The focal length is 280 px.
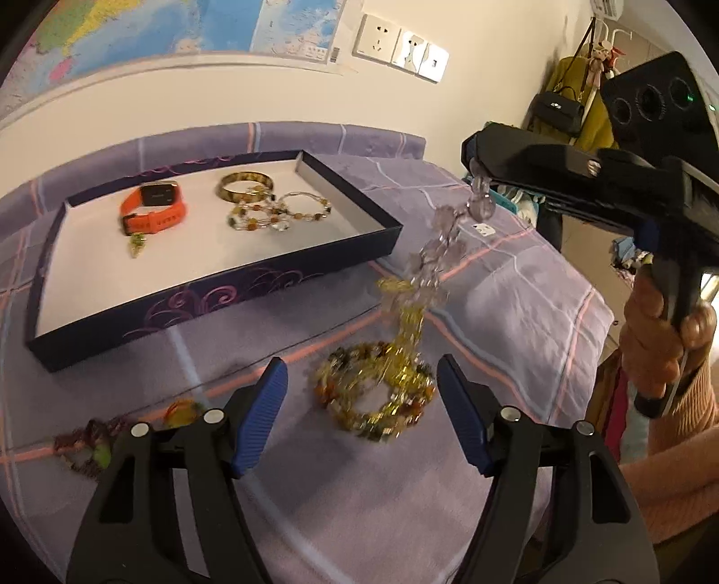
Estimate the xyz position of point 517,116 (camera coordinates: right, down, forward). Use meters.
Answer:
(0.614, -0.684, 0.803)

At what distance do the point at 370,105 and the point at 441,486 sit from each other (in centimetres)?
56.1

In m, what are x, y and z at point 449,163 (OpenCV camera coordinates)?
(0.263, -0.379, 0.741)

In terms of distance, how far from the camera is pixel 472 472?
12.1cm

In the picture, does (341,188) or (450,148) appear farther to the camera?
(450,148)

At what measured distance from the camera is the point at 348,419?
12.9 centimetres

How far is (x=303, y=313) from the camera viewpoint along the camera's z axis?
0.577 ft

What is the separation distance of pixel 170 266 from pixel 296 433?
14.6 cm

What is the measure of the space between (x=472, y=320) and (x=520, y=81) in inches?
40.03

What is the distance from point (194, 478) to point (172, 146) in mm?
374

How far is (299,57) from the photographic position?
0.975 ft

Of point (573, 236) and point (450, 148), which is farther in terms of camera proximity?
point (573, 236)

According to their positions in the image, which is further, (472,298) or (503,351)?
(472,298)

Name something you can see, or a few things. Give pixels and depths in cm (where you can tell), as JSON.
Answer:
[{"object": "bed", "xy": [517, 292], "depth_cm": 26.1}, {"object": "bead coil", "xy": [375, 391], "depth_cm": 14.9}, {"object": "clear bead strand", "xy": [443, 238]}, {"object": "tray", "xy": [216, 288], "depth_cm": 14.4}]

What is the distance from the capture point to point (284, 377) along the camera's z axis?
0.358 feet

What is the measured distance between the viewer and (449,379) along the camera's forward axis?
101 mm

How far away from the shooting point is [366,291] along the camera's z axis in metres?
0.207

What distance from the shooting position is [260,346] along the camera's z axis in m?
0.150
